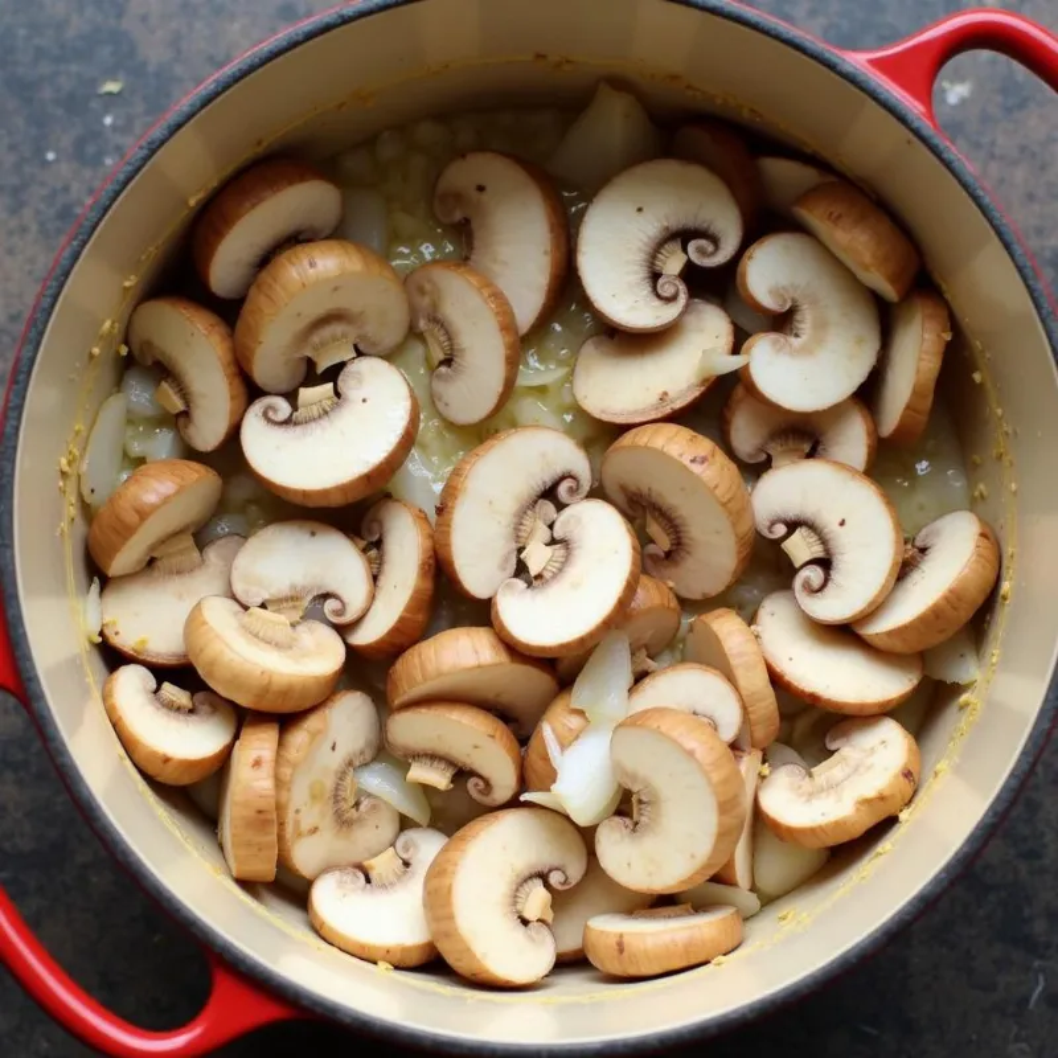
Question: How far is the sliced mushroom at (501, 894) from where the picture was taken (cm)? Digits only.
Answer: 46.3

Question: The mushroom cap at (329, 787) is how far from the camera (cm)? Digits only.
Answer: 47.3

Question: Depth of the pile of sliced mushrooms at (544, 548) from the viewer (cm)? Digits only.
Answer: 47.6

Question: Please give distance of the sliced mushroom at (501, 894) from the pile of sliced mushrooms at (544, 548). (in cm) Digits only.
Answer: 8.1

Question: Range to the surface at (516, 774) (cm)? Digits only.
Answer: 47.4

Question: Let me know the depth of the surface at (792, 405). (in cm) Digits only.
Answer: 47.7

